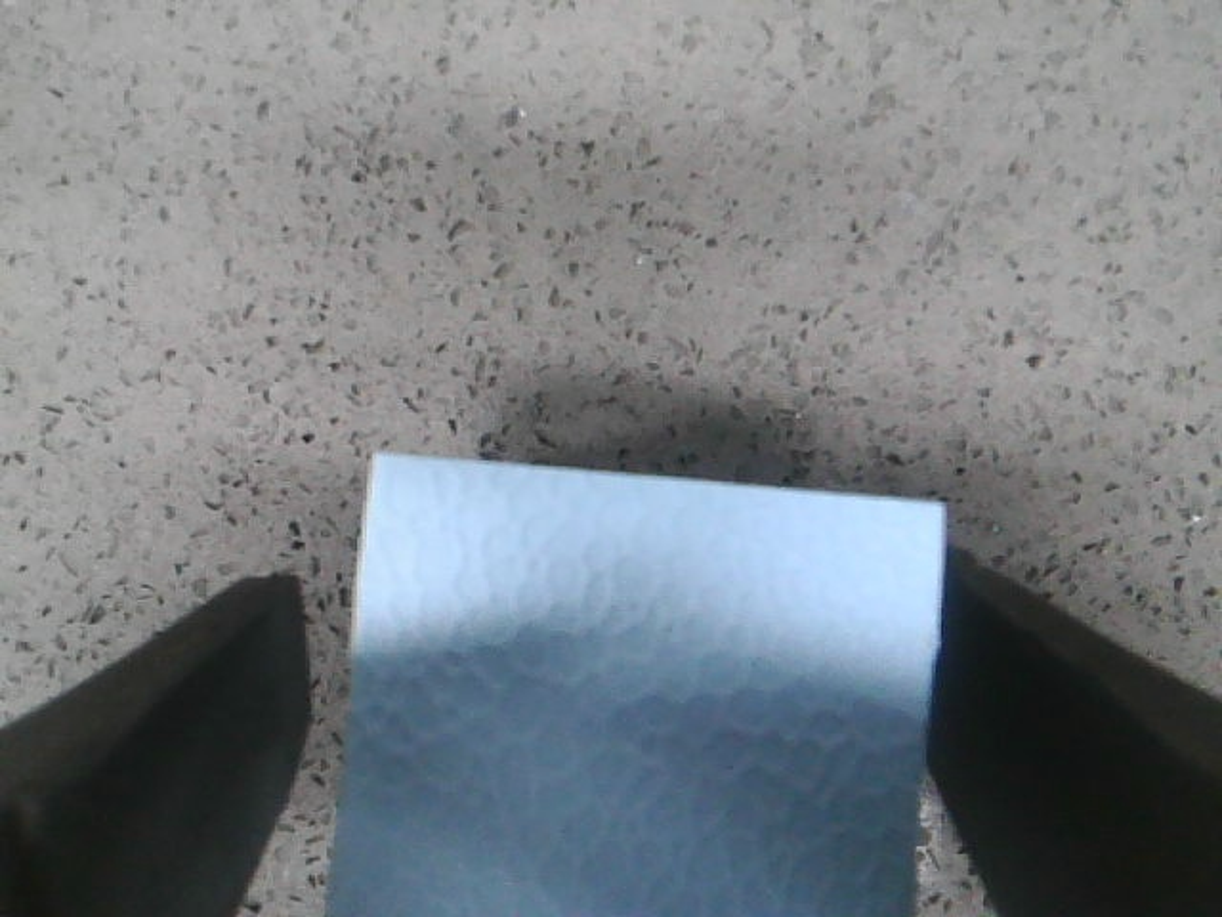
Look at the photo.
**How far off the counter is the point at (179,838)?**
3.1 inches

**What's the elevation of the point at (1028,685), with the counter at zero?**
2.7 inches

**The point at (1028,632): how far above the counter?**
2.8 inches

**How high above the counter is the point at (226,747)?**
2.8 inches

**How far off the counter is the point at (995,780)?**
2.5 inches

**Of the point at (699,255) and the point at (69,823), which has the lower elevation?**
the point at (699,255)

